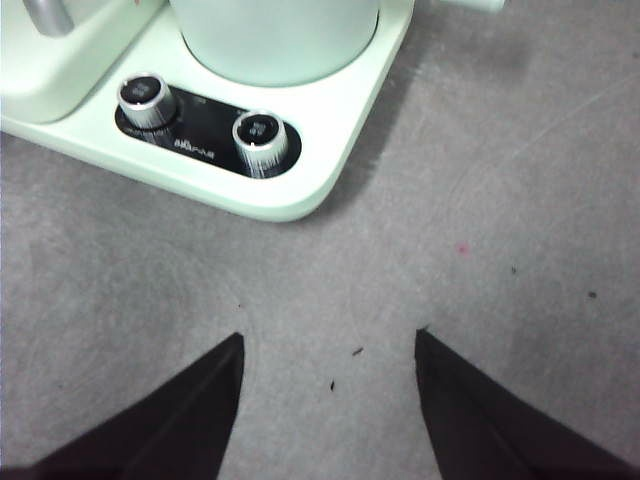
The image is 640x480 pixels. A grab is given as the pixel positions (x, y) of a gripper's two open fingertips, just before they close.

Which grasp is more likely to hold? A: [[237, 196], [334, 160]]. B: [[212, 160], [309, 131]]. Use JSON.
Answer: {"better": "B", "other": "misses"}

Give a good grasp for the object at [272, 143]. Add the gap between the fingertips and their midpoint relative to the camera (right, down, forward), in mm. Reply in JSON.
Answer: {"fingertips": [[220, 153], [302, 137]], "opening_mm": 55, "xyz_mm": [-43, -62, 297]}

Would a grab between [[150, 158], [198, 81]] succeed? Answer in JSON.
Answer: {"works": false, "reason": "slips"}

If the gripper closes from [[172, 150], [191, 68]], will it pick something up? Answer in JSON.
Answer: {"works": false, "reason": "slips"}

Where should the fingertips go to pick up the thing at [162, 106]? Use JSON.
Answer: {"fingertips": [[111, 124], [191, 93]]}

